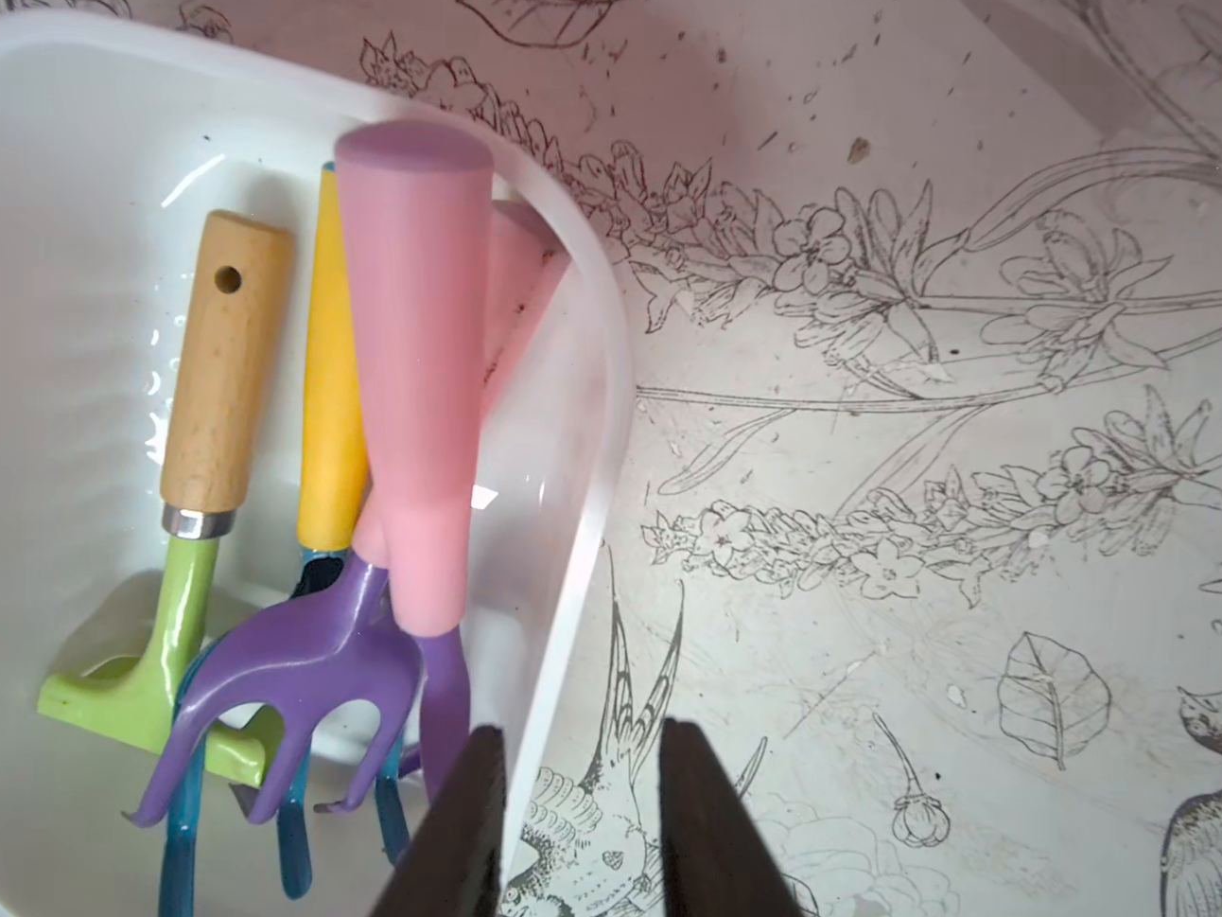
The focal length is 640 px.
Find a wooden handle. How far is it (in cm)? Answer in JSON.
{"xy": [249, 255], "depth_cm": 17.3}
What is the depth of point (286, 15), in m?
0.178
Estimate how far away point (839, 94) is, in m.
0.168
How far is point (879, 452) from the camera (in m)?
0.191
